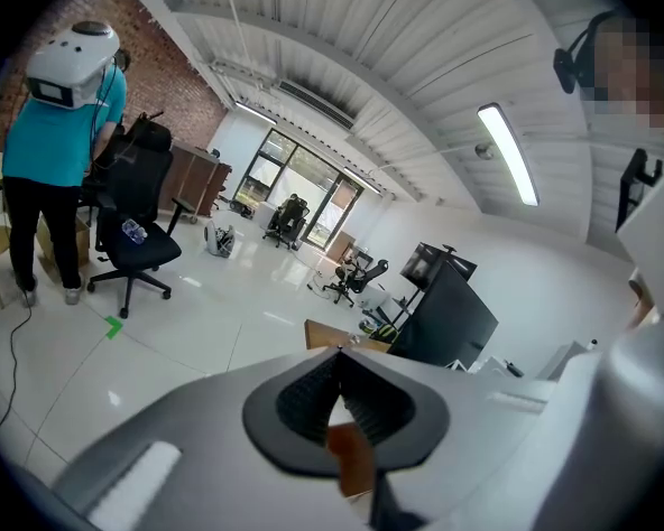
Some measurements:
So how far away from us is the surface at (463,285) in this picture in metres?
Answer: 0.32 m
The surface at (459,164) or the surface at (245,128): which one is farther away from the camera?
Answer: The surface at (245,128)
How far are the surface at (233,224) and the surface at (463,285) from each other in metres?
Answer: 4.00 m
depth of the surface at (255,248)
[metres]
Answer: 2.93 m
Which would the camera see as farther away: the surface at (233,224) or the surface at (330,208)?
Answer: The surface at (330,208)
If I'm looking through this camera, how far away is the surface at (392,155) in metres?
Answer: 2.98 m
Now find how far the surface at (330,208) is from the surface at (245,128). [metres]
Answer: 3.65 m
